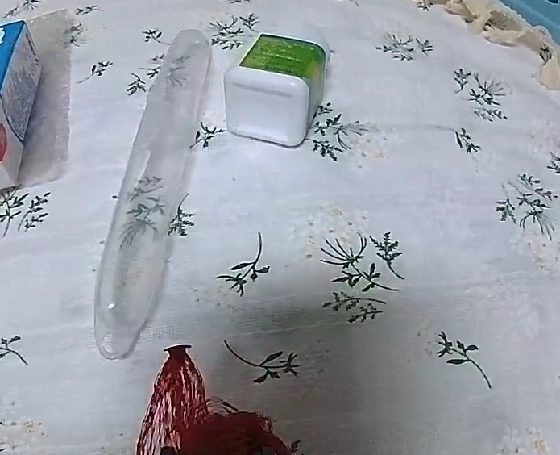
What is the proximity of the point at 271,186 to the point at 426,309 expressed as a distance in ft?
0.296

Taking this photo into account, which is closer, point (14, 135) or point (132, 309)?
point (132, 309)

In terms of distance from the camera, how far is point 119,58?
0.994ft

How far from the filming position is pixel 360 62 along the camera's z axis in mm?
300

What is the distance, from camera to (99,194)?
0.760 feet

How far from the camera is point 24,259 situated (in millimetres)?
209

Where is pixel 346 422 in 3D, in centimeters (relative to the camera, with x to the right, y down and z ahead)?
(2.6, 7.0, 17.0)

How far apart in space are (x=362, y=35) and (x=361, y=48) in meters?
0.016

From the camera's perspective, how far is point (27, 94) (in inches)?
10.10

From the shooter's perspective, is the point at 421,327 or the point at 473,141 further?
the point at 473,141

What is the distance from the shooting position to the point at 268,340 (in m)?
0.189

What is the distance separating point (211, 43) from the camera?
12.22 inches

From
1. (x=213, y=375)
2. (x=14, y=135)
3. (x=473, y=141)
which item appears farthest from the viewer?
(x=473, y=141)

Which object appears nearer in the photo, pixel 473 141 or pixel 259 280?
pixel 259 280

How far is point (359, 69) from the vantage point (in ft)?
0.967

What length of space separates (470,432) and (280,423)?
0.074 metres

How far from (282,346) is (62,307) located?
95 mm

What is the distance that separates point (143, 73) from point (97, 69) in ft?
0.112

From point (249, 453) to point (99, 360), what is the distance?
102mm

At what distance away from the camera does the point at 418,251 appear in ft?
0.709

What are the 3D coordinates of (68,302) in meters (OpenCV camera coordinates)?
(-0.090, 0.030, 0.196)

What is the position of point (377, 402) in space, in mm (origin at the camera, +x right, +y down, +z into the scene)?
(38, 63, 175)

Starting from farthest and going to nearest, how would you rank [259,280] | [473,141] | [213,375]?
[473,141]
[259,280]
[213,375]
